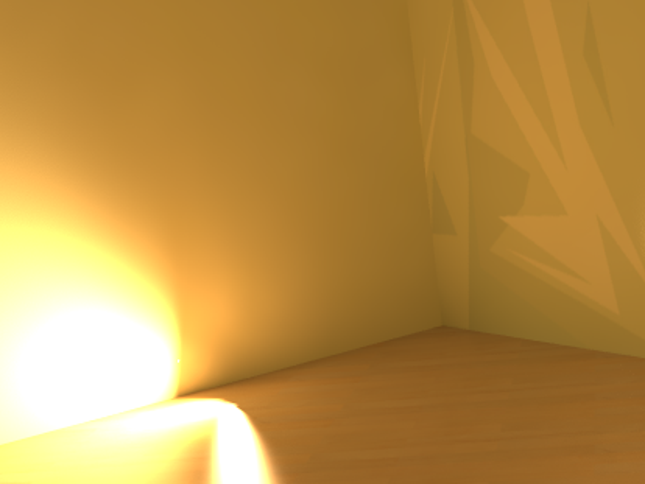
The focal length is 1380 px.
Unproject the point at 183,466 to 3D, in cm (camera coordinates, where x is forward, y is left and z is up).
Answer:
(297, 30, -48)

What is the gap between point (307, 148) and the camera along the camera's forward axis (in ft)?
12.4

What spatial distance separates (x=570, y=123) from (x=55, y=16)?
129 cm

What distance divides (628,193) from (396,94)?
855 millimetres

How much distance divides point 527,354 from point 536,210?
0.38 meters

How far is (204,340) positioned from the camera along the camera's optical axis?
143 inches

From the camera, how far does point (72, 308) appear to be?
3.43m

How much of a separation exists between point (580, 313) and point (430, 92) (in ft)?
2.61

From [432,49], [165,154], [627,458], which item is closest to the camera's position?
[627,458]

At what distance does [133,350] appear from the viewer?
3.52 m

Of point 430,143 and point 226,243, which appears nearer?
point 226,243

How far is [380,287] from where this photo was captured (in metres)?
3.94

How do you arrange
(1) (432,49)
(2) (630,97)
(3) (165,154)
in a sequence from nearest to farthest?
(2) (630,97) → (3) (165,154) → (1) (432,49)

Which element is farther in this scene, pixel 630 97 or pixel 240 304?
pixel 240 304

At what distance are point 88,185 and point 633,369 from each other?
1.40 meters

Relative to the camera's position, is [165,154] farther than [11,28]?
Yes

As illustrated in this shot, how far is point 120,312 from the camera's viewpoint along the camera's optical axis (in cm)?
350

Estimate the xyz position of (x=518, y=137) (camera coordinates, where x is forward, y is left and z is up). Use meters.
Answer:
(3.64, -0.52, 0.28)

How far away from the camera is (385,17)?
3.90 m

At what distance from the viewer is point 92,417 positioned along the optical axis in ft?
11.4

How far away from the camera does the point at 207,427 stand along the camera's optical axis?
326 cm

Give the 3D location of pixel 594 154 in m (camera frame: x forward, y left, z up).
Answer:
(3.42, -0.68, 0.22)

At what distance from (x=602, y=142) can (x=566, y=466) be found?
1.03 metres
